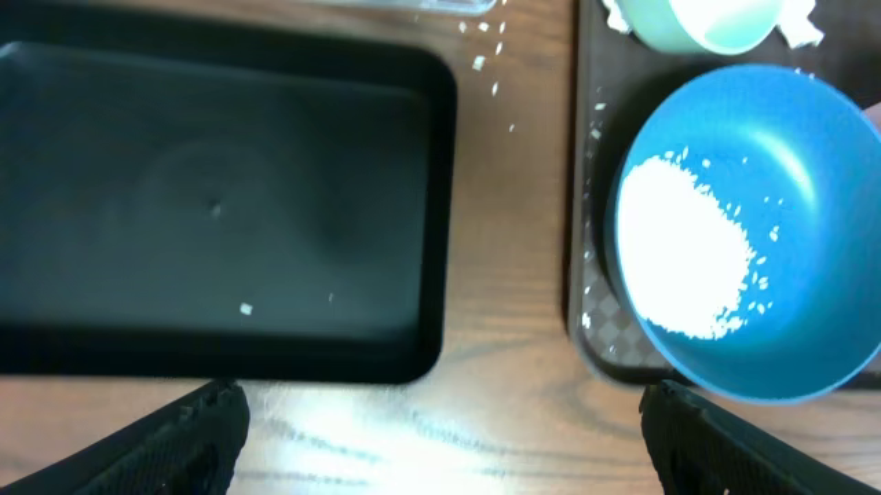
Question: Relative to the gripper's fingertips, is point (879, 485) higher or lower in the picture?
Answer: lower

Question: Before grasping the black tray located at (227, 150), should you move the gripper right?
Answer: no

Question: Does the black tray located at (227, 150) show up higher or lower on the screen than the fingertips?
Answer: higher

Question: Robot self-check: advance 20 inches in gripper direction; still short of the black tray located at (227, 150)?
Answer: no

